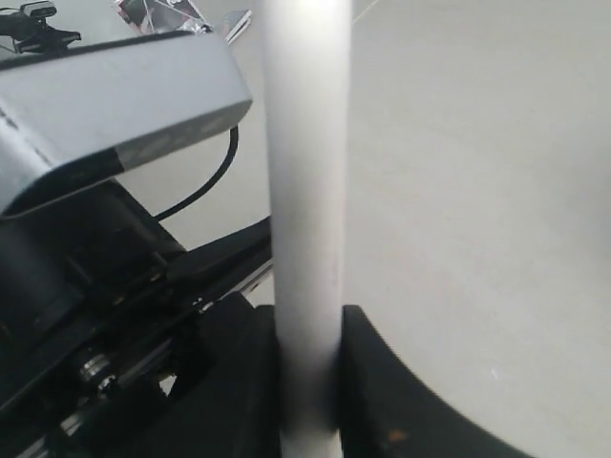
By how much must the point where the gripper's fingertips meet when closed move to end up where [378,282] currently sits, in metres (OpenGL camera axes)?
(0.063, -0.029, -0.287)

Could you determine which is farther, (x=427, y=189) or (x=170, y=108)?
(x=427, y=189)

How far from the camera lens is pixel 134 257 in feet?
0.438

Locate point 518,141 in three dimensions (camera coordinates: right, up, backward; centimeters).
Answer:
(18.6, 6.0, -41.0)

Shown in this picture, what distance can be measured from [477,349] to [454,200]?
136 mm

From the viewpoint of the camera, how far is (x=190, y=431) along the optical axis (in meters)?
0.066

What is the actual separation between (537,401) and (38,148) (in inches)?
12.02

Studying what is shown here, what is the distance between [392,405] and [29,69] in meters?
0.080

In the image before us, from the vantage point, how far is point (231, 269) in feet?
0.538

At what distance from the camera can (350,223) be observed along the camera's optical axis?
0.468 metres

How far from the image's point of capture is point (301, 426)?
97 mm

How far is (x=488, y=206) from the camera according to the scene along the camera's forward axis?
388 mm

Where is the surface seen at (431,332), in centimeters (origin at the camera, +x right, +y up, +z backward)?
(9.5, -9.1, -35.2)

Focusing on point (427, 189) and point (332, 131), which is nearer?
point (332, 131)

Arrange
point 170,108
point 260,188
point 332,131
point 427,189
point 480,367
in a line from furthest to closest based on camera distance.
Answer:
point 260,188
point 427,189
point 480,367
point 170,108
point 332,131

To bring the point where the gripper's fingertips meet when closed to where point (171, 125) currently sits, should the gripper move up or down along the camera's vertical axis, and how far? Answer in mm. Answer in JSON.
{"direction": "up", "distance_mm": 52}

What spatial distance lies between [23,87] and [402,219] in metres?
0.383

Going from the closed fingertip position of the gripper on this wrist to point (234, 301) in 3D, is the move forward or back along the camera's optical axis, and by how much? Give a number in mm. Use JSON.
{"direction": "forward", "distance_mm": 39}

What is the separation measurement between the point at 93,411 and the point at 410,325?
0.914 ft

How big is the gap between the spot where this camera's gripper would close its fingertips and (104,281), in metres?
0.057

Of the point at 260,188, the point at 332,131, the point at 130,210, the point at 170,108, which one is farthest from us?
the point at 260,188

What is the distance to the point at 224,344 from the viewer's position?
0.482 feet

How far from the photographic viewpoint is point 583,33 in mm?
438

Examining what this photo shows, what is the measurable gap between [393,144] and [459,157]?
8.4 centimetres

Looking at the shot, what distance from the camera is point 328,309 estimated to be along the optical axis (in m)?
0.089

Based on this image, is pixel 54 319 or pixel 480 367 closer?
pixel 54 319

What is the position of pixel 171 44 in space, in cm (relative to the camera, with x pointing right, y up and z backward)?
(-2.9, 3.6, -10.3)
